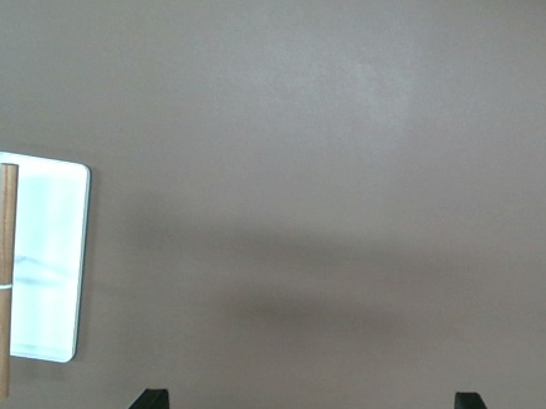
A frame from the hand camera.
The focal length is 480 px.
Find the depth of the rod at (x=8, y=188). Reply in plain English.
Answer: The camera is separated from the rod at (x=8, y=188) by 44.6cm.
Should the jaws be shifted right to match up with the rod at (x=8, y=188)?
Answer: No
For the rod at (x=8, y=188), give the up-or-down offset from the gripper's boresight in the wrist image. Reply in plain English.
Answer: Aligning the fingers with the rod at (x=8, y=188), as seen in the wrist camera, takes a vertical move of 6.6cm up.
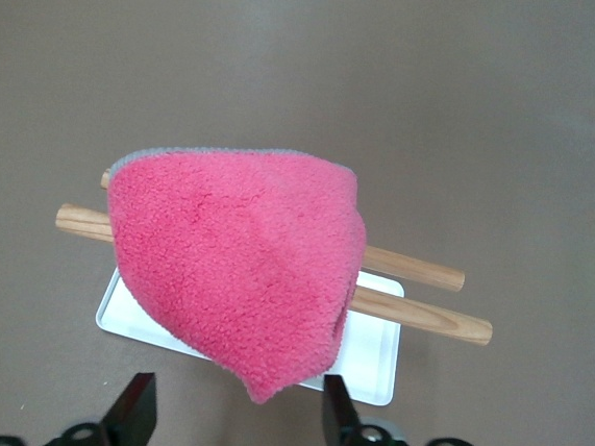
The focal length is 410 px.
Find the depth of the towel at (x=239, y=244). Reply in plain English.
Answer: The camera is separated from the towel by 16.0cm.
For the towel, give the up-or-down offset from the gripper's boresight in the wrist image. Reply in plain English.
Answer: Aligning the fingers with the towel, as seen in the wrist camera, takes a vertical move of 6.0cm up.
